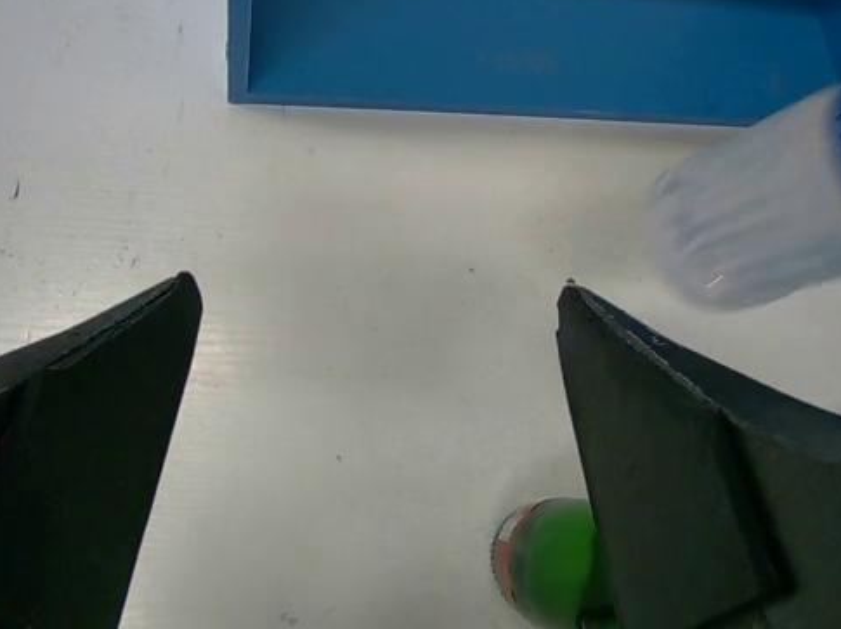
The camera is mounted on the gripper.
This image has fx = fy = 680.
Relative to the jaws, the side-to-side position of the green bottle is 2.9 in to the right.
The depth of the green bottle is 12.6 in.
